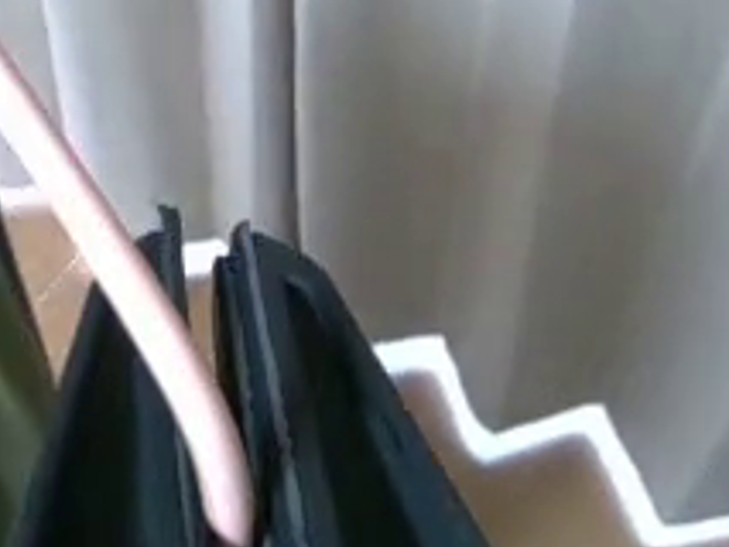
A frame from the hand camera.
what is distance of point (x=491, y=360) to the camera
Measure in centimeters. 106.0cm
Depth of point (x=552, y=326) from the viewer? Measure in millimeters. 987mm
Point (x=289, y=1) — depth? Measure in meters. 0.834m
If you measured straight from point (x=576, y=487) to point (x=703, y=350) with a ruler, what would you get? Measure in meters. 0.175m
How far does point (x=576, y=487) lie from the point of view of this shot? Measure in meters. 1.059m
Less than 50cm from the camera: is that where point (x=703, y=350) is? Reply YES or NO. NO
